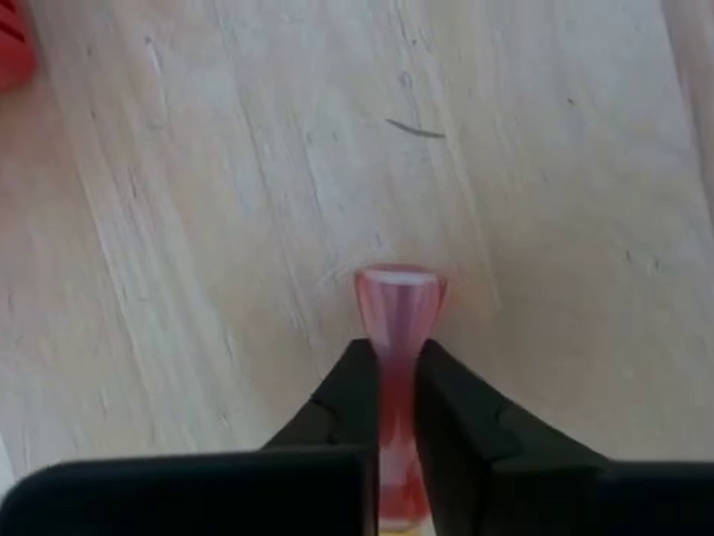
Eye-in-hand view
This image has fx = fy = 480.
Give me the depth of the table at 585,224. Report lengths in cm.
10.7 cm

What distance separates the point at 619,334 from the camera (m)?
0.109 m

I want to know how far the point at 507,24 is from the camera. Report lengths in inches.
4.2 in

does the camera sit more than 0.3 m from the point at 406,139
nope

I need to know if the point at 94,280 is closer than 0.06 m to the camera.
nope

